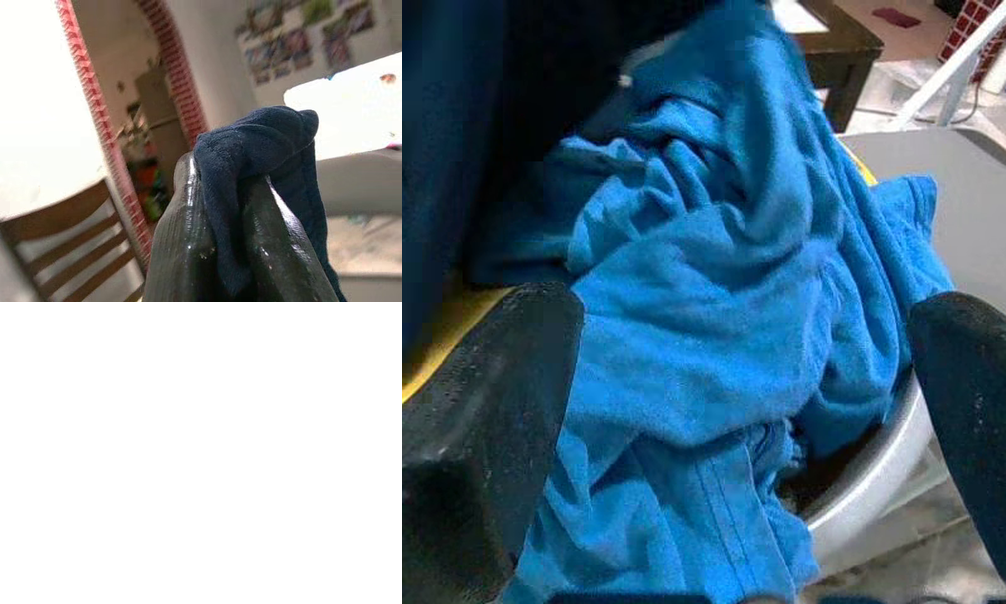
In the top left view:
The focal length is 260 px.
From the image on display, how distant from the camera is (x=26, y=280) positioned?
0.77 meters

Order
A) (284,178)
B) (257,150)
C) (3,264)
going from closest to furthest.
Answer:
(257,150) < (284,178) < (3,264)

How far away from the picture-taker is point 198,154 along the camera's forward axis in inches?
2.86

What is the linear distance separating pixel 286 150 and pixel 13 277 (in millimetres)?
1014

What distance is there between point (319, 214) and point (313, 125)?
0.148 feet

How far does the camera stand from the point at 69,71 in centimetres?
106.1

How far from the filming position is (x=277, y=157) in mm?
79

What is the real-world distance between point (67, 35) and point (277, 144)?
4.056 feet

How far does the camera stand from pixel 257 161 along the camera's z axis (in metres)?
0.07

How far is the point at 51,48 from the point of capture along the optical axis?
1019 mm

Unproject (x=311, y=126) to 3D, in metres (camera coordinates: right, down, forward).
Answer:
(0.043, -0.009, 0.100)

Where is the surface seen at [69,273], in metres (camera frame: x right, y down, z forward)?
(-0.445, 0.414, 0.843)

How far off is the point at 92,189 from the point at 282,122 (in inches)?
41.22

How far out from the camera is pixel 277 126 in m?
0.09

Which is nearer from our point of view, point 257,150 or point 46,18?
point 257,150

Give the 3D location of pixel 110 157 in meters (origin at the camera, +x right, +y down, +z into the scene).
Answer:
(-0.407, 0.035, 1.121)

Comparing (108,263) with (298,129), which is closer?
(298,129)

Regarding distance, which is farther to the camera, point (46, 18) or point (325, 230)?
point (46, 18)

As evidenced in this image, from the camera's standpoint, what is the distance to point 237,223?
62 millimetres

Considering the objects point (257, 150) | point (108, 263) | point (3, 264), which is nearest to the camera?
point (257, 150)

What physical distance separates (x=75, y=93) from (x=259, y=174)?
1.16m

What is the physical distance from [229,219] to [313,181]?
70 mm

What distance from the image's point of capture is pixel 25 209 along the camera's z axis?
0.85 meters
